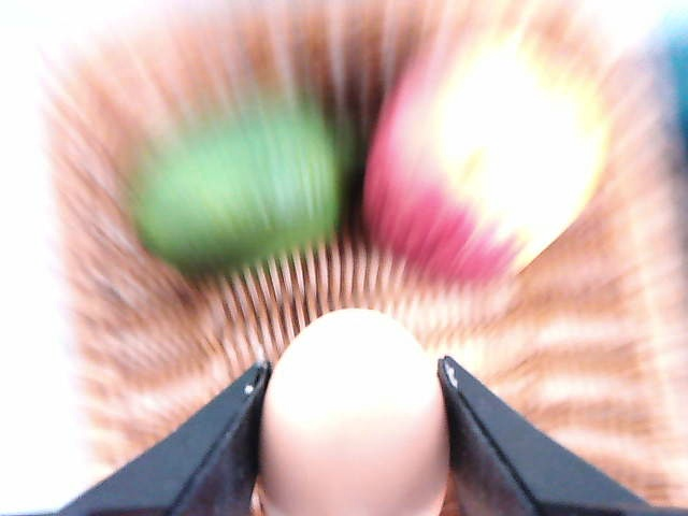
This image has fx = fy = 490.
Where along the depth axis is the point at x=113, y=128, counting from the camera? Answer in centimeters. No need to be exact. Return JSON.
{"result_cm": 19}

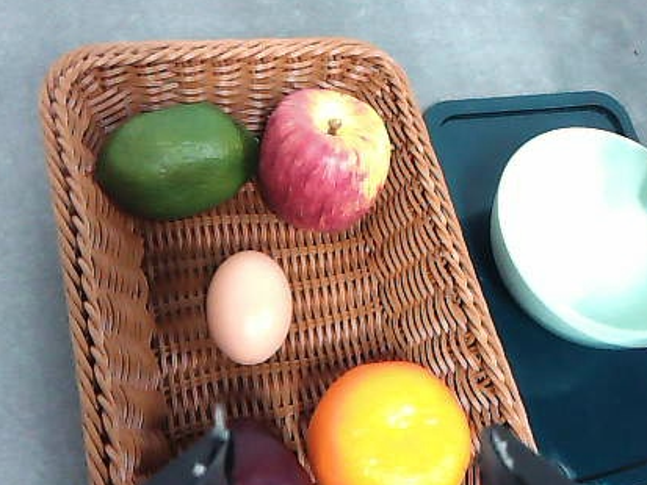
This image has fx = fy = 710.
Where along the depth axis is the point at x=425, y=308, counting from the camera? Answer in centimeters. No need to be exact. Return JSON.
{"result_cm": 39}

